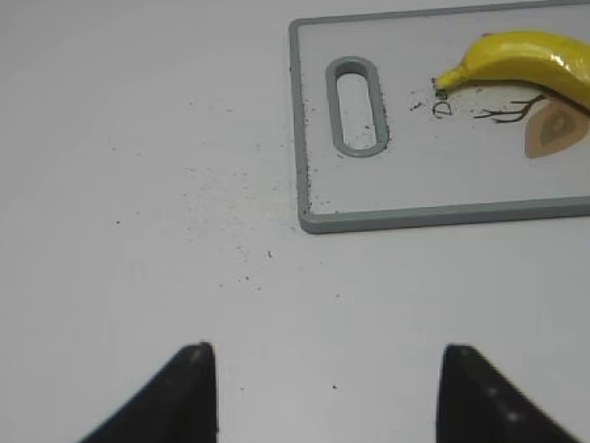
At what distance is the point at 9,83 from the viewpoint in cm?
54.7

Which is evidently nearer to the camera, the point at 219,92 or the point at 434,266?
the point at 434,266

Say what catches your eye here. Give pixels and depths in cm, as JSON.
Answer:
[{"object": "cutting board", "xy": [494, 210], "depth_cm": 41.0}]

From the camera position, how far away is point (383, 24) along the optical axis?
0.55m

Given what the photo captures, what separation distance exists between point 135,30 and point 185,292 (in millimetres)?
288

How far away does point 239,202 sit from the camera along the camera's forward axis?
44.2cm

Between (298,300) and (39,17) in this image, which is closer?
(298,300)

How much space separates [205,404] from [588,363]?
0.30 m

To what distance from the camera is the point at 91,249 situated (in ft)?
1.40

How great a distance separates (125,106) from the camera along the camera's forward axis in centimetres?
51.6

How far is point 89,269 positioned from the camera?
1.371 ft

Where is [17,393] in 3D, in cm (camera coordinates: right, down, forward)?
(-15.5, 9.6, 36.8)

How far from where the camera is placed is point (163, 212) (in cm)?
44.2

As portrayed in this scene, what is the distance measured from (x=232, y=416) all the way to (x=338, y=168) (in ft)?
0.61

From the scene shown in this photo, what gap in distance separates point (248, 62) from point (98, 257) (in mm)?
213

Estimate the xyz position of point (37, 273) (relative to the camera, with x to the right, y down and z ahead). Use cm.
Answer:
(-16.4, 3.3, 41.9)

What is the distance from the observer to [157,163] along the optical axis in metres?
0.47

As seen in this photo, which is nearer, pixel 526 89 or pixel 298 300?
pixel 298 300
